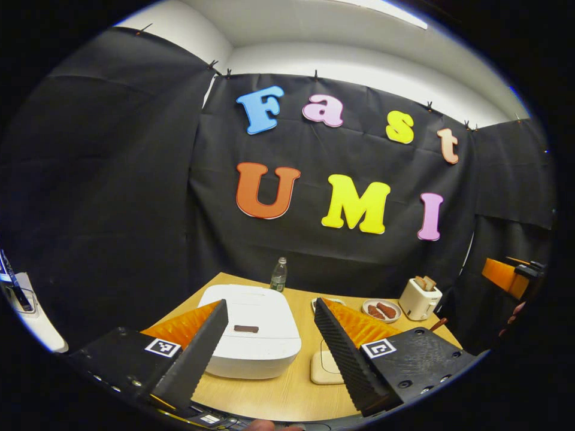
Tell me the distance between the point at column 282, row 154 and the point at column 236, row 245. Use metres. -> 0.555
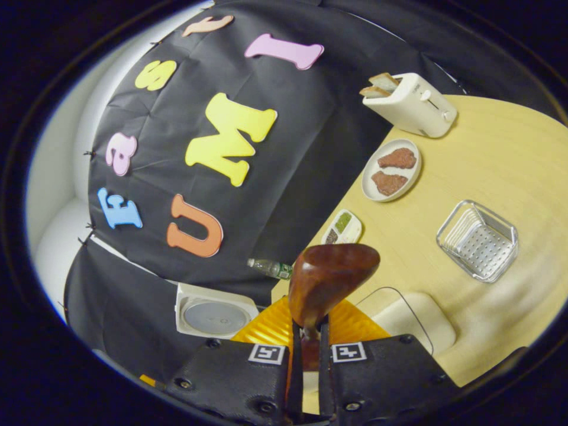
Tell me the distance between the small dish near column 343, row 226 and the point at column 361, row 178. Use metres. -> 0.176
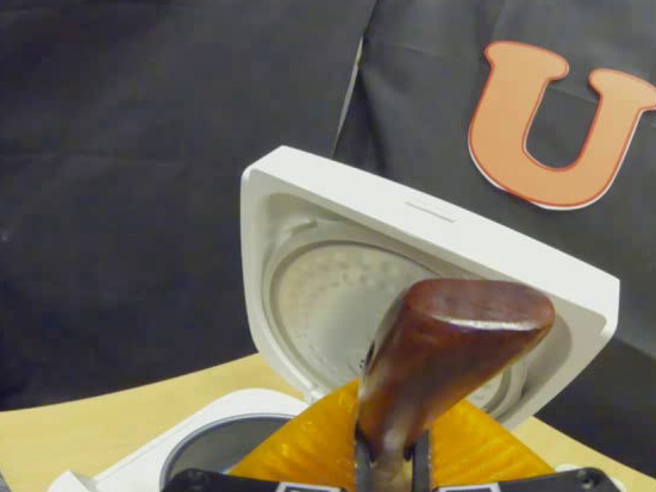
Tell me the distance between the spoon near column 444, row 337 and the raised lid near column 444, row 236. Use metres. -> 0.109
